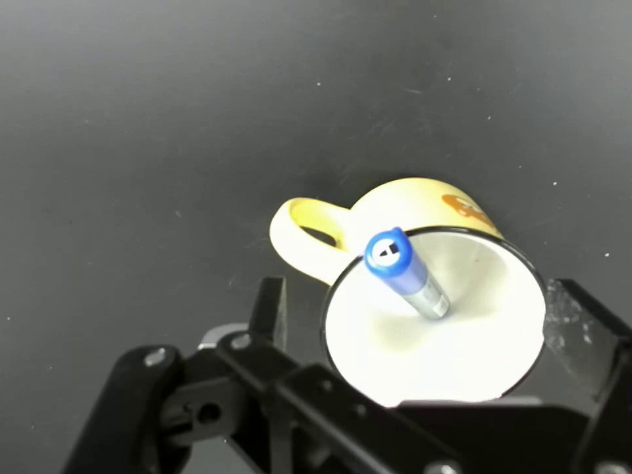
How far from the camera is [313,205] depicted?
253 millimetres

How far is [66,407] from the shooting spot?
35.4 cm

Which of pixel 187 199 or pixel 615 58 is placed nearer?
pixel 615 58

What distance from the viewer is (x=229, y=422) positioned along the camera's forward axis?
11.6 cm

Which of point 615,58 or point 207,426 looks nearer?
point 207,426

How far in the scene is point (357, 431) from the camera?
0.261 ft

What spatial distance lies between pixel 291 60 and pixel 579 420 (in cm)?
20.7

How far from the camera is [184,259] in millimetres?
296

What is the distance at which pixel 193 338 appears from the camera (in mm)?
320

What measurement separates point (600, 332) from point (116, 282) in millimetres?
270

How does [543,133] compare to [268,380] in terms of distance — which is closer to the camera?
[268,380]

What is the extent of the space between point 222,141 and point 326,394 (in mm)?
199

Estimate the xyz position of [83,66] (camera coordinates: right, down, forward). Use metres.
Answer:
(-0.120, -0.088, 0.253)

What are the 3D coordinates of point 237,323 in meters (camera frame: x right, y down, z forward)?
(-0.051, 0.056, 0.313)

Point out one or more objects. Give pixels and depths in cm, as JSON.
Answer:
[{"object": "marker", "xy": [401, 270], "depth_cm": 16.5}]

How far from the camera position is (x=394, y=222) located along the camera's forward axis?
20.7 cm

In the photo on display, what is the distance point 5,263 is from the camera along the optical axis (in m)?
0.306

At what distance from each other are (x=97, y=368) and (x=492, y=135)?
296 mm
